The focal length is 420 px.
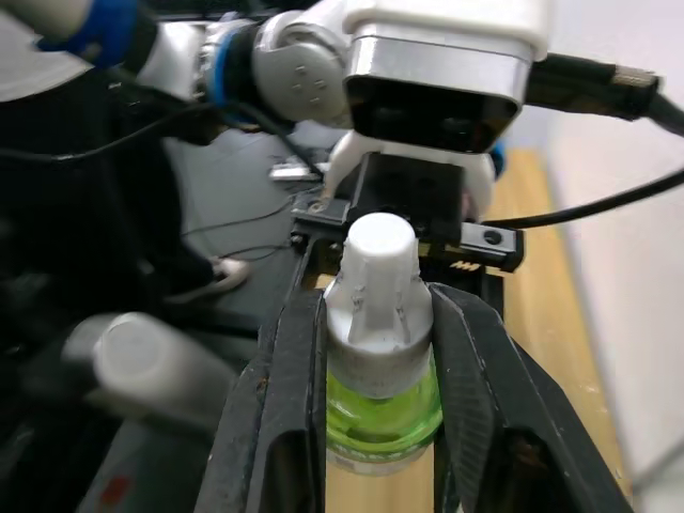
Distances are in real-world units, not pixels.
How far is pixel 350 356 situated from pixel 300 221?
62 mm

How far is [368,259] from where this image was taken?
80mm

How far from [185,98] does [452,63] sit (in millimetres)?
231

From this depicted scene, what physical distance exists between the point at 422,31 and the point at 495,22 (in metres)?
0.015

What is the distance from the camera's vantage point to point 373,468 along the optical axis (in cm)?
11.4

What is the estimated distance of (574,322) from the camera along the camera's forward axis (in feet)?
1.331

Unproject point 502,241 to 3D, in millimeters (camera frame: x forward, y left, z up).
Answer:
(132, -51, 5)

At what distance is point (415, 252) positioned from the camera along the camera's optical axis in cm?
8.7

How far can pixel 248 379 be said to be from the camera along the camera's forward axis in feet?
0.216

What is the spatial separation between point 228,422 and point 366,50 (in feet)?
0.268

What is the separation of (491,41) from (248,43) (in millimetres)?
193

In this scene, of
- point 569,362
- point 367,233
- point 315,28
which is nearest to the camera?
point 367,233

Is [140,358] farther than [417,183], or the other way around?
[140,358]

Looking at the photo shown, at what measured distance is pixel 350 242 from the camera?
8.4 cm

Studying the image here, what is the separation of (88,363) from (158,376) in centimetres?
6.5

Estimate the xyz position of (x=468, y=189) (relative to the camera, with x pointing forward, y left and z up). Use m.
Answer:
(0.154, -0.046, 0.025)

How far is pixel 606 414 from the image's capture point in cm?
34.2

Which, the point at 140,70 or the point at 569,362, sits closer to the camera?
the point at 140,70

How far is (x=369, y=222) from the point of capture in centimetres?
8.8

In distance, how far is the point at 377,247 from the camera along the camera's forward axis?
0.265ft

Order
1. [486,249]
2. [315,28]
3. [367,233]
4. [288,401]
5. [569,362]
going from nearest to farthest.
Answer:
[288,401] → [367,233] → [486,249] → [315,28] → [569,362]

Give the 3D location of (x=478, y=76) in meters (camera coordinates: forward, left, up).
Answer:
(0.089, -0.029, 0.039)
